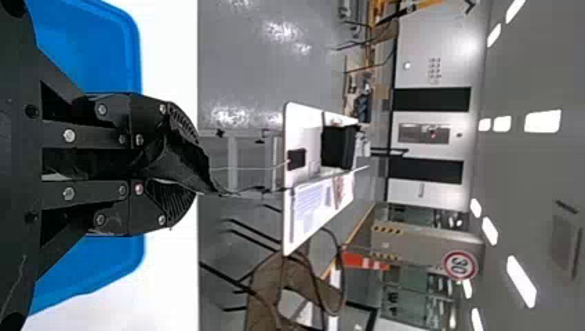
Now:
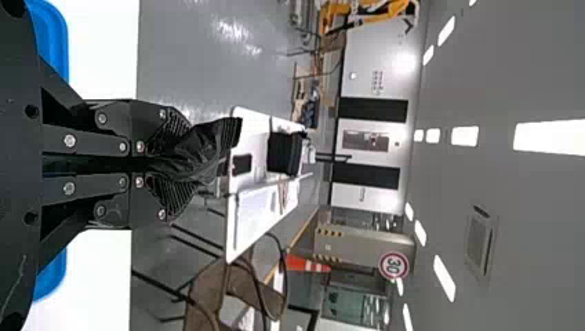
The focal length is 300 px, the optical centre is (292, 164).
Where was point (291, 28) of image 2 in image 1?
[340, 21]
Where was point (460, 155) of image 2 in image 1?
[535, 145]
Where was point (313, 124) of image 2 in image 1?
[367, 119]
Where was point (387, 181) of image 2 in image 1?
[448, 175]
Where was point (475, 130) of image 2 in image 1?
[556, 114]
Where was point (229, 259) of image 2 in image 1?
[287, 253]
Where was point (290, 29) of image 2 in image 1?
[339, 23]
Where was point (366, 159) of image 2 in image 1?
[424, 152]
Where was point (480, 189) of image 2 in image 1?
[564, 181]
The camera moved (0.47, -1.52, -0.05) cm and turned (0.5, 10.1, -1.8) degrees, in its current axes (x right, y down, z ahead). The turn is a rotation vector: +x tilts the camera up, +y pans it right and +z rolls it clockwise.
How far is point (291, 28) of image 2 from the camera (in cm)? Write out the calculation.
Match in image 1: (340, 21)
Lens distortion: small
Without the rotation = (340, 21) rotated by (-0.5, -10.1, 1.8) degrees = (291, 27)
Disparity in y = 27 - 28 = -1 px, too small to triangulate
Depth ≈ 408.2 cm
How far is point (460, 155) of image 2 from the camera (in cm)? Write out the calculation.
Match in image 1: (535, 145)
Lens distortion: small
Without the rotation = (535, 145) rotated by (-0.5, -10.1, 1.8) degrees = (458, 156)
Disparity in x = 458 - 460 = -2 px, too small to triangulate
Depth ≈ 501.3 cm
